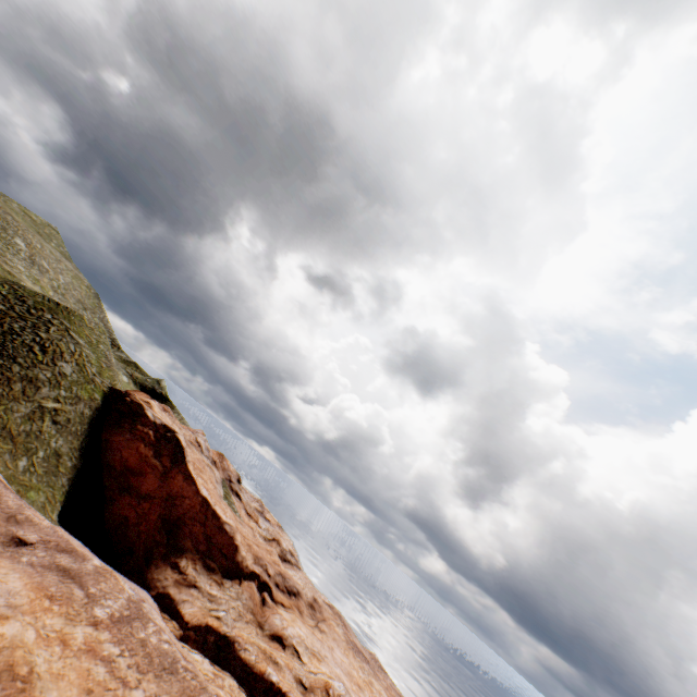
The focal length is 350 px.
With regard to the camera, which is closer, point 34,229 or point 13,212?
point 13,212

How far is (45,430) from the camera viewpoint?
29.9 m

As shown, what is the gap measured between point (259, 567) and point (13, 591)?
1011 inches

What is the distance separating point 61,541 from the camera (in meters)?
21.4

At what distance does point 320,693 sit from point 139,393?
36679 millimetres

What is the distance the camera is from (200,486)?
36.5m

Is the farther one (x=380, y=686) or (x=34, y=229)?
(x=34, y=229)

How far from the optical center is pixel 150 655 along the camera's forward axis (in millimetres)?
18781

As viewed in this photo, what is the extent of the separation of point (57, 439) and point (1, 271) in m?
25.5

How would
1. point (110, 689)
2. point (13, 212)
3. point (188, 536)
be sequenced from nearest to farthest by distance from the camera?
1. point (110, 689)
2. point (188, 536)
3. point (13, 212)

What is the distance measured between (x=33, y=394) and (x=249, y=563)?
26753mm

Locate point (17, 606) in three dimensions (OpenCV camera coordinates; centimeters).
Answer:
(-1592, 1240, 1678)

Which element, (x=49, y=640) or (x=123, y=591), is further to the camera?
(x=123, y=591)

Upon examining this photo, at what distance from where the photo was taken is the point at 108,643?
1791 centimetres

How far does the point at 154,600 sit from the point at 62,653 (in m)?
14.3

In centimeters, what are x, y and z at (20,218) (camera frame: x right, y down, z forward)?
(-6407, -2539, 6800)

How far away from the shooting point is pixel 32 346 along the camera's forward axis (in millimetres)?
32219

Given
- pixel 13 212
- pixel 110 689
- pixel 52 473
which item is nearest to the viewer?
pixel 110 689

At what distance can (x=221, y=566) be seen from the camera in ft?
118

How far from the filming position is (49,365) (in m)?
32.8

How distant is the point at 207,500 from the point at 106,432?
41.2 feet

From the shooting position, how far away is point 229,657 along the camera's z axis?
2766cm

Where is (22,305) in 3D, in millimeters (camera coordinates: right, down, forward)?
(-32699, -4313, 34938)
